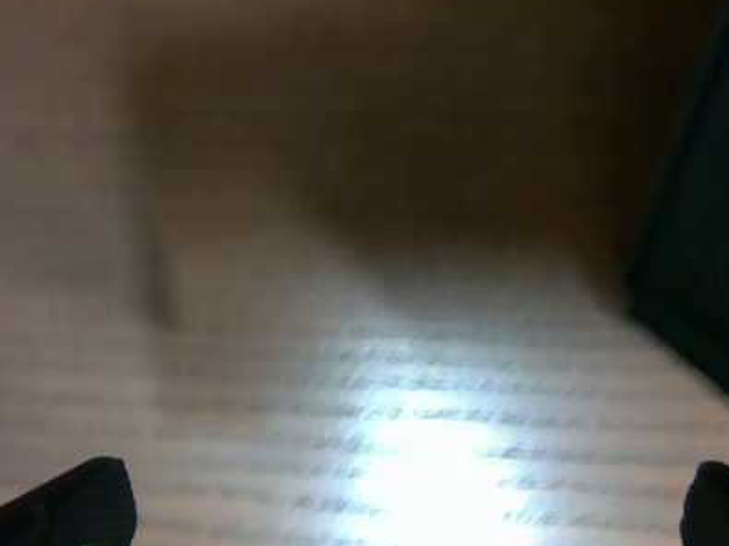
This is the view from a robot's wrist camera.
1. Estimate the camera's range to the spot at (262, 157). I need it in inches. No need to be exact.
5in
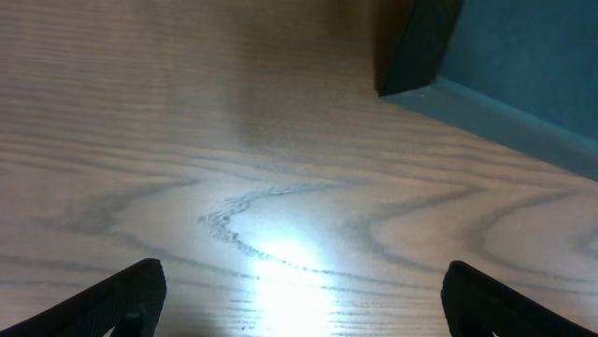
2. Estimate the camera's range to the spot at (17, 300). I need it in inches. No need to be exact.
9in
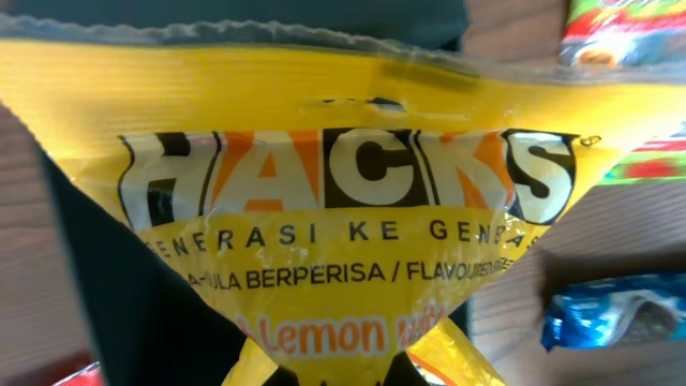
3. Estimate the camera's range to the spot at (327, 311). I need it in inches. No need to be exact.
3in
